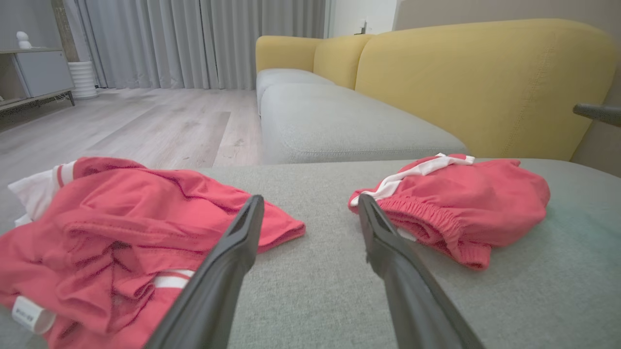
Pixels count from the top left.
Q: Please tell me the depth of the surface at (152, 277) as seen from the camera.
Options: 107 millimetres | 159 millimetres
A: 159 millimetres
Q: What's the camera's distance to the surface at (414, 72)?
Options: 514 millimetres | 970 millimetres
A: 970 millimetres
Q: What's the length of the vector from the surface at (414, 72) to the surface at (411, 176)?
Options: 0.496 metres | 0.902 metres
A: 0.902 metres
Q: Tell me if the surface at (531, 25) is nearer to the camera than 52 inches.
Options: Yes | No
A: Yes
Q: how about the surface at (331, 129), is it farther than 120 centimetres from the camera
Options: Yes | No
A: No
